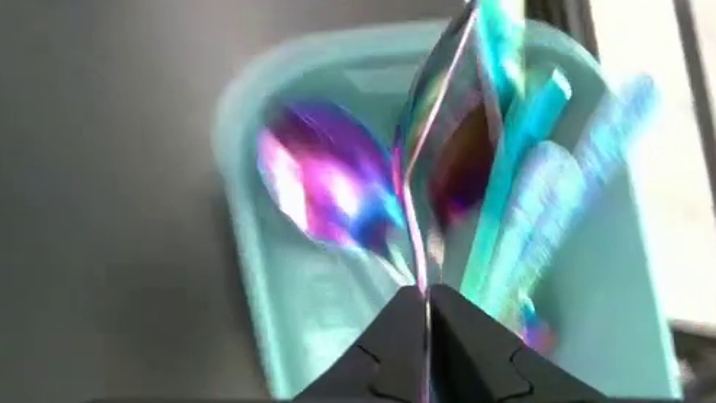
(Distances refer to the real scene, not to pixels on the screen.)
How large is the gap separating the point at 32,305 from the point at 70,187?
0.05m

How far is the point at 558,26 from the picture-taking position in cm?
27.3

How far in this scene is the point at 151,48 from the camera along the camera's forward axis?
21.6cm

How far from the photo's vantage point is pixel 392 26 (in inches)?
10.00

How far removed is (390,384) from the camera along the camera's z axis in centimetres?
6.1

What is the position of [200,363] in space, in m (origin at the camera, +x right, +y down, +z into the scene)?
(-0.067, 0.069, 0.199)

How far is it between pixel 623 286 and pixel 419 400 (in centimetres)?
17.0

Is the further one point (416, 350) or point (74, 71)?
point (74, 71)

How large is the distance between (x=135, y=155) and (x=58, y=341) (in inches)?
3.16

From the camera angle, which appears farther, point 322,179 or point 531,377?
point 322,179

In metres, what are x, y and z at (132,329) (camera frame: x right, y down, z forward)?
(-0.093, 0.053, 0.195)

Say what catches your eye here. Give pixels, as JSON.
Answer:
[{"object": "iridescent rainbow utensil", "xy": [435, 136]}]

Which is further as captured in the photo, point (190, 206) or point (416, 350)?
point (190, 206)

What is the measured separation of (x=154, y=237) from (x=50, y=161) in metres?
0.05

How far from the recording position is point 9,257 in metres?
0.19

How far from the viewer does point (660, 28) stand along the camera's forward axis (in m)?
1.48

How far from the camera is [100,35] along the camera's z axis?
21.1 centimetres

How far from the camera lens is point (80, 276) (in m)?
0.19
